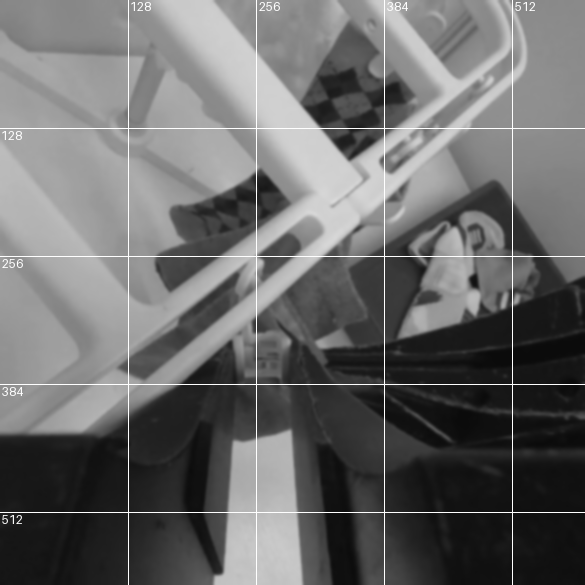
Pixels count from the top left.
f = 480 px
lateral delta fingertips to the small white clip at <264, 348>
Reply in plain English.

In the left-right direction, the small white clip at <264, 348> is displaced from the claw by 1 millimetre to the right.

